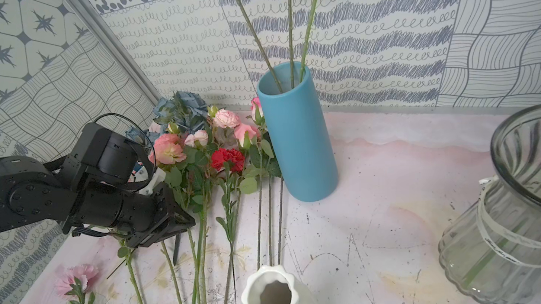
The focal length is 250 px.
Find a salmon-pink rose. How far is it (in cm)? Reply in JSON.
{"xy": [244, 129], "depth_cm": 54.8}
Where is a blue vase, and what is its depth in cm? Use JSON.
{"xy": [291, 109], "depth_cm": 31.2}
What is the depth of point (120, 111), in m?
0.756
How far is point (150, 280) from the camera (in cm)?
47.7
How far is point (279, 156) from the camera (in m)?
0.388
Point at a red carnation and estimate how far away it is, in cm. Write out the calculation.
Location: (224, 155)
Edge pixels: (211, 159), (244, 161)
Size in the image = √((244 - 211)² + (161 - 159)²) = 33 px
Actual size ≈ 6.7 cm
Distance = focal length · actual size / size in the image = 250 · 6.7 / 33 = 50.8 cm
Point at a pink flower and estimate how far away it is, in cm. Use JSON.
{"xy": [83, 272], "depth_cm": 49.3}
